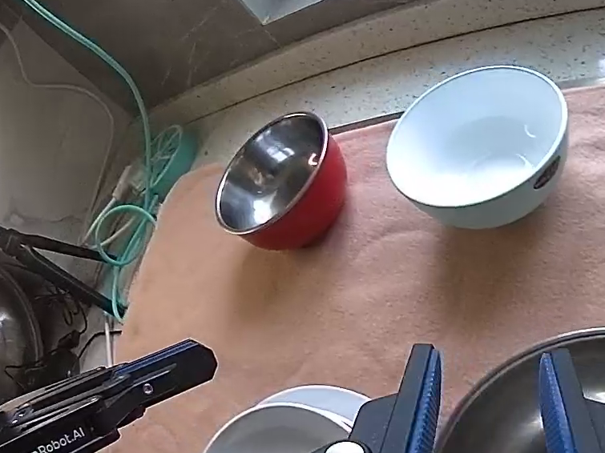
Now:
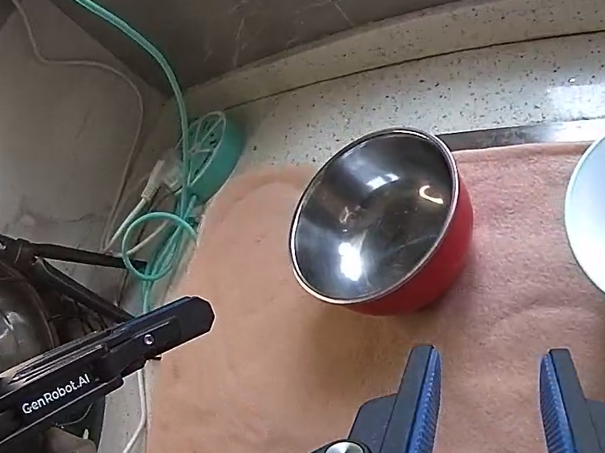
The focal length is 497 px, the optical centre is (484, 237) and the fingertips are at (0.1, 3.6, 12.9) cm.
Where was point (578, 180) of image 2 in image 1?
[400, 132]
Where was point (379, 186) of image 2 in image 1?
[283, 159]
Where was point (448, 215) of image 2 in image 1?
[317, 164]
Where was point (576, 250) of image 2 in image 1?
[395, 180]
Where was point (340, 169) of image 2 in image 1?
[255, 147]
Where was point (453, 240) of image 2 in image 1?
[325, 184]
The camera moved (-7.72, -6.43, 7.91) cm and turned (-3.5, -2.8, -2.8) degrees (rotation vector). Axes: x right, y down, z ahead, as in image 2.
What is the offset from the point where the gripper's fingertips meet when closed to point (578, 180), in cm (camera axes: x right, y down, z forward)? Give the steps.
Same point in image 1: (400, 132)
Lens distortion: small
With the camera's turn undone = (400, 132) rotated by (3.5, 2.8, 2.8) degrees = (430, 97)
Parallax in x = 430 - 578 = -148 px
Pixels from centre = 430 - 484 = -54 px
Depth = (focal length * move right - pixels from centre * move ahead) / parallax = (497 * (-7.72) - (-54) * 7.91) / (-148) = (-3836.84 - (-427.14)) / (-148) = -3409.7 / (-148) = 23.0 cm
Right of the camera = (x - centre x) * depth / focal length = (578 - 484) * 23.0 / 497 = 4.4 cm
Down from the camera = (y - centre y) * depth / focal length = (180 - 237) * 23.0 / 497 = -2.6 cm
Offset = (right, down, depth) - fingertips = (4.4, -2.6, 23.0) - (0.1, 3.6, 12.9) = (4.3, -6.2, 10.1) cm
Between the fingers? no
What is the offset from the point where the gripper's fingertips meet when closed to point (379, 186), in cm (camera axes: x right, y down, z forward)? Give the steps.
Same point in image 1: (283, 159)
Lens distortion: too large to triangulate
Estimated depth: about 30.8 cm
Right of the camera: about -6.7 cm
Down from the camera: about -3.3 cm
Offset = (right, down, depth) - fingertips = (-6.7, -3.3, 30.8) - (0.1, 3.6, 12.9) = (-6.8, -6.9, 17.9) cm
Between the fingers? no
